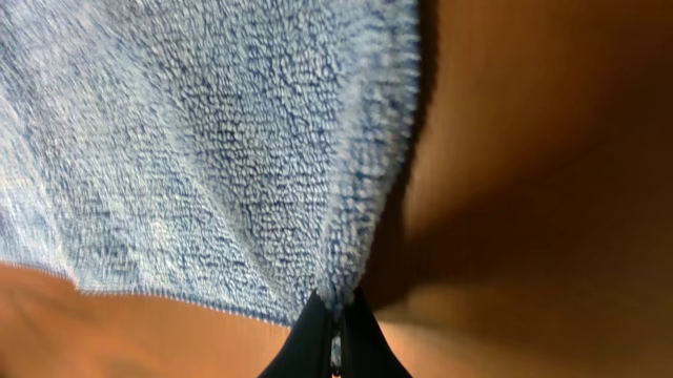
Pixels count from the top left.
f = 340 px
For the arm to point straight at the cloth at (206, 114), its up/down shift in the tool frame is 0.05 metres up.
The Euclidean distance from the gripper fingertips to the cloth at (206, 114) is 0.07 metres.
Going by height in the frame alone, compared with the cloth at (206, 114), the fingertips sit lower.
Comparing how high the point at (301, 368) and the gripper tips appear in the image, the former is lower.
